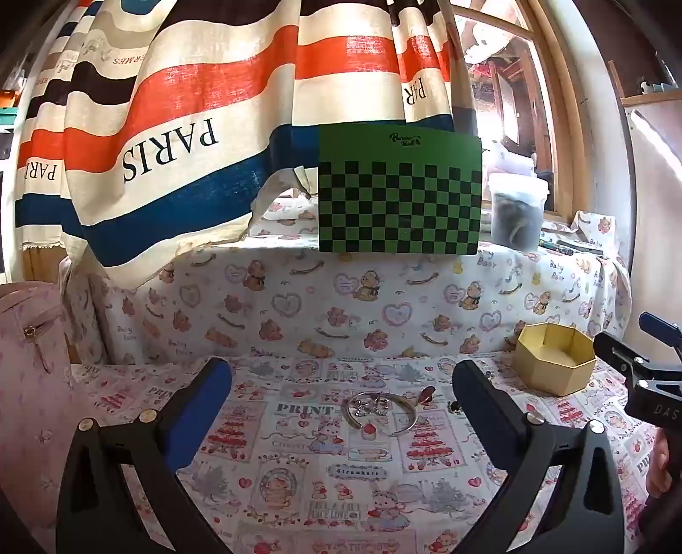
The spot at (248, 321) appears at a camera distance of 314 mm.
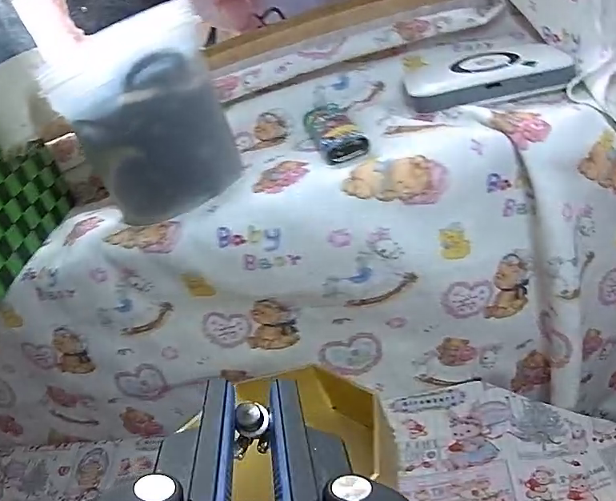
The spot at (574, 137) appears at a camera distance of 201 mm.
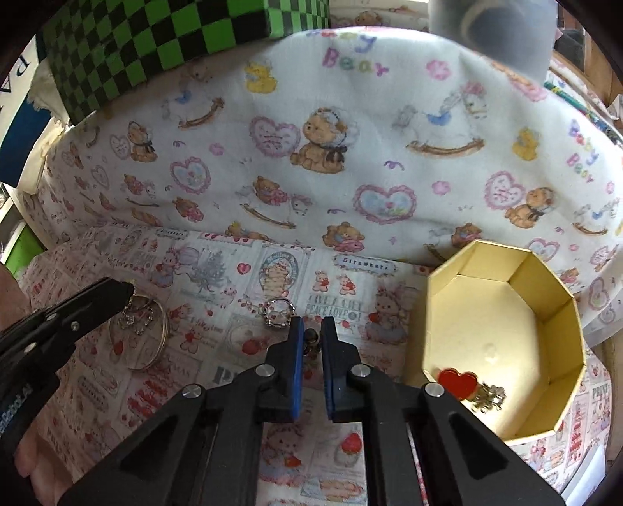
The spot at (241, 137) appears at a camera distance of 115 mm.
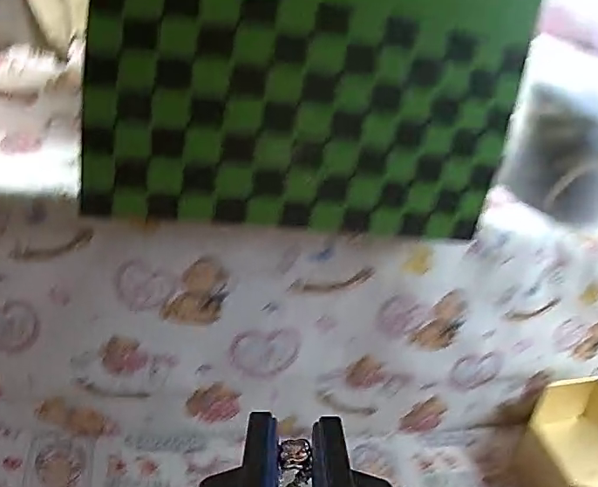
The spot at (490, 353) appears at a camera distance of 305 mm.
